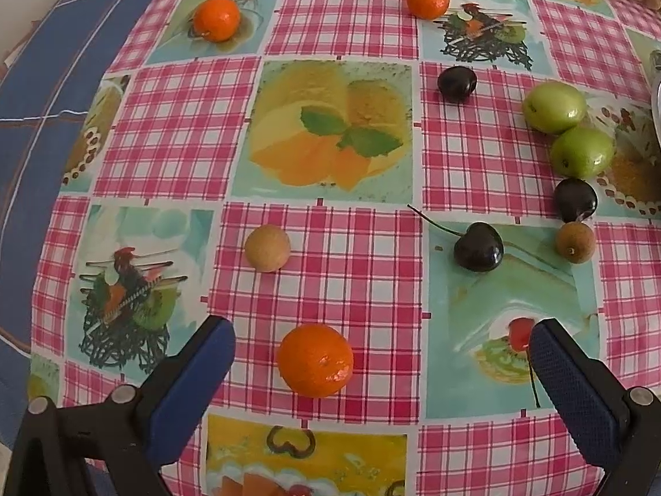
Out of the brown ball fruit at column 268, row 248 and the orange at column 316, row 360, the wider one in real life is the orange.
The vertical direction in the picture that takes the orange at column 316, row 360 to the brown ball fruit at column 268, row 248 is up.
